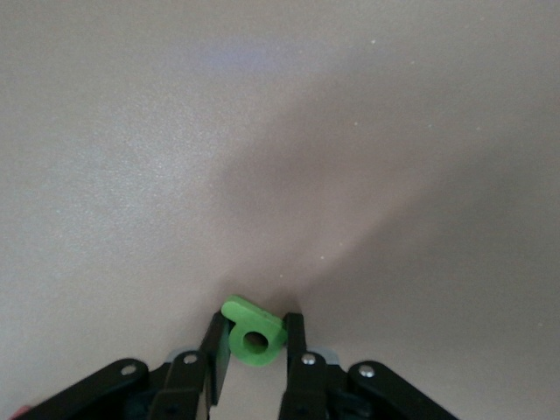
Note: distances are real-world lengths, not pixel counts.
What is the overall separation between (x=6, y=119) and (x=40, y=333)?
0.329 feet

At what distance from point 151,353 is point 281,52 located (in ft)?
0.492

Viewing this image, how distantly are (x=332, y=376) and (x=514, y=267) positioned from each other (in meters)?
0.099

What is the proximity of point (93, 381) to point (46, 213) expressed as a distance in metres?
0.086

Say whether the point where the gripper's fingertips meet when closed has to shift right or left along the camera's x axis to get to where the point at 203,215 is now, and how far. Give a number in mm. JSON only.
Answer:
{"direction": "left", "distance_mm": 24}

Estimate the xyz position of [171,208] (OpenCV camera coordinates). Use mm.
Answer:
(-49, -1, 151)

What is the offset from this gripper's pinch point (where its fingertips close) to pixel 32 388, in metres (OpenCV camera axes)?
(-0.112, 0.028, 0.002)

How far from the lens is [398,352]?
0.158 metres

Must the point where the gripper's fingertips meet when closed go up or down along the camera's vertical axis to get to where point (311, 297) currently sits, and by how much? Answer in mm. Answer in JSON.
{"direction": "up", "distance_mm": 20}

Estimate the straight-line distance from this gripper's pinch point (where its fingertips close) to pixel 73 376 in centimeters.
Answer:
9.4

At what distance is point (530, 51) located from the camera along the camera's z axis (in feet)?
0.450

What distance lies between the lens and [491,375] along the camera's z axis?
15.9 centimetres

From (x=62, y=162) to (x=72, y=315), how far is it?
2.84 inches

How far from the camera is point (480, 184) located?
146 millimetres

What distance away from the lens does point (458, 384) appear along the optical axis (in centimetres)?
16.0

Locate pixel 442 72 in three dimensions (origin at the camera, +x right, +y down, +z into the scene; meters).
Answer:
(0.066, -0.058, 0.139)

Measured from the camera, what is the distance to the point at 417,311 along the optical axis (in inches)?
6.10

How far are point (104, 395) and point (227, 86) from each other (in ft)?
0.390

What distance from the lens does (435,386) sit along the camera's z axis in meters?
0.160

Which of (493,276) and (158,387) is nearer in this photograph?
(158,387)

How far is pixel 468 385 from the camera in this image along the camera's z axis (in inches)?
6.30

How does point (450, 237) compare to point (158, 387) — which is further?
point (450, 237)

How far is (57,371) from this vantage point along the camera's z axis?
16.4 cm

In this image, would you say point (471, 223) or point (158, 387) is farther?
point (471, 223)

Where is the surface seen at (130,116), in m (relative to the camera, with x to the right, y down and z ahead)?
(-0.065, -0.041, 0.145)
